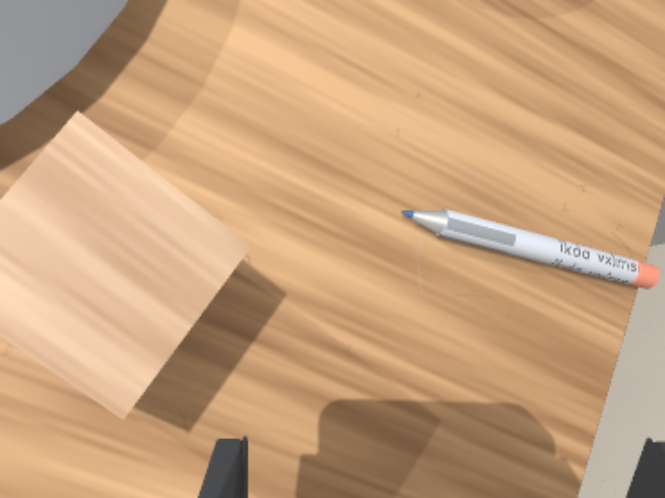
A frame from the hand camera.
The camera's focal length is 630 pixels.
Input: What's the additional depth of pixel (x=290, y=182) compared with the block at (x=92, y=265)? Use centimeters. Answer in a sentence.
Output: Seen from the camera, pixel (x=290, y=182) lies further off than the block at (x=92, y=265) by about 7.2 centimetres.
Input: What's the additional depth of pixel (x=565, y=196) compared with pixel (x=141, y=236)? Use centimeters. Answer in a sentence.
Output: Seen from the camera, pixel (x=565, y=196) lies further off than pixel (x=141, y=236) by about 10.4 centimetres.
Input: What's the additional depth of the pen at (x=536, y=247) compared with pixel (x=114, y=319)? Use centimeters. Answer in a sentence.
Output: Seen from the camera, the pen at (x=536, y=247) lies further off than pixel (x=114, y=319) by about 9.0 centimetres.
Input: At what distance from the camera does pixel (x=403, y=85) appear? Use centimeters. Answer in a sentence.
Output: The camera is separated from pixel (x=403, y=85) by 22.9 centimetres.
Input: From the camera, how far is pixel (x=425, y=74)? Use centimeters. Answer in a sentence.
Output: In this image, the depth of pixel (x=425, y=74) is roughly 23.3 centimetres.
Input: In this picture, how far from the camera is pixel (x=489, y=344)? Use centimeters. Answer in a sentence.
Output: From where the picture was taken, pixel (x=489, y=344) is about 22.7 centimetres away.
Input: Say how far the pen at (x=536, y=247) is from the block at (x=92, y=265). Use centimeters. Answer in a sentence.
Output: The block at (x=92, y=265) lies at a distance from the pen at (x=536, y=247) of about 15.4 centimetres.
